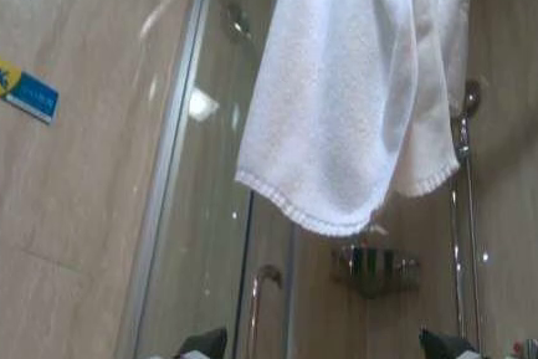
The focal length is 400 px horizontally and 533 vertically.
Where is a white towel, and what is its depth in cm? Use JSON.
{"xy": [362, 76], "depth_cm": 55.6}
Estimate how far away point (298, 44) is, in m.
0.608
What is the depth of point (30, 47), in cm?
83.7
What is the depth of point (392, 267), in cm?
147.2
